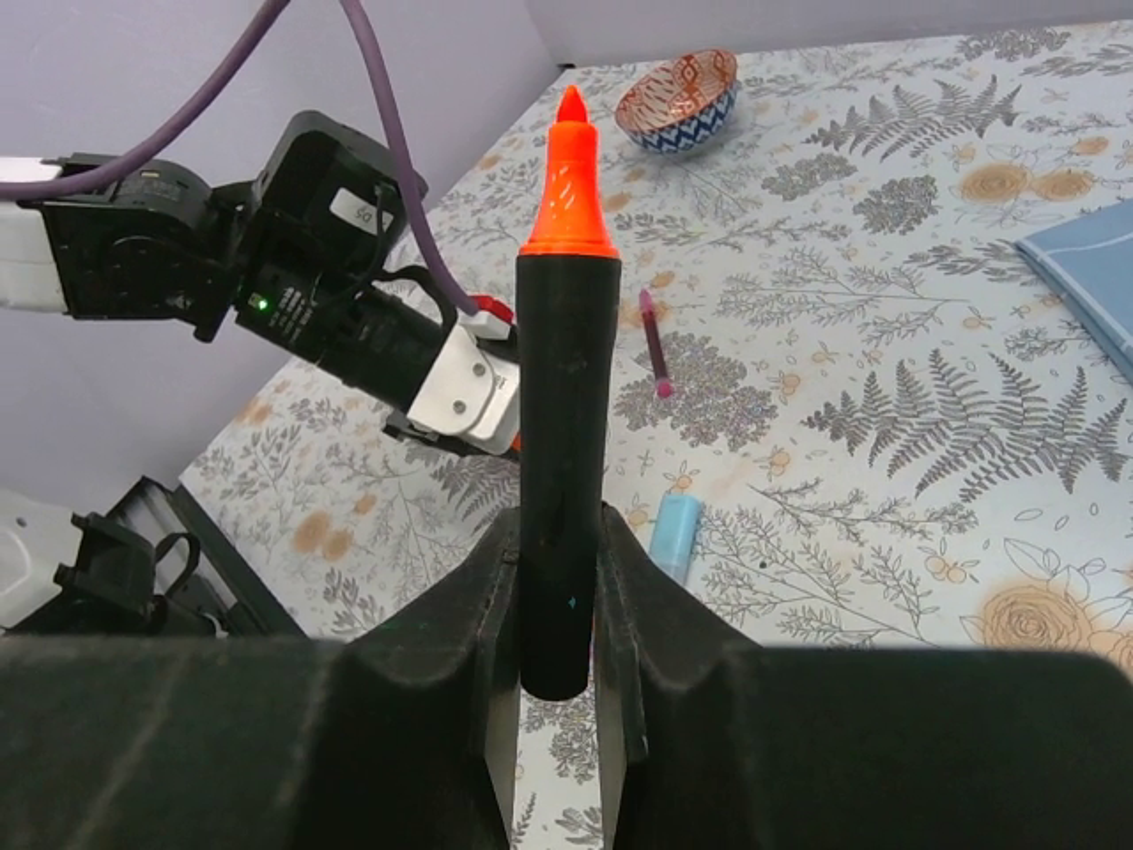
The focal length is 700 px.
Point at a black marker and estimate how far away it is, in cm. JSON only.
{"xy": [567, 408], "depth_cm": 10.8}
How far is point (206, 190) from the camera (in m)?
0.350
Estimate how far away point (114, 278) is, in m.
0.317
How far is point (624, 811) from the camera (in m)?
0.068
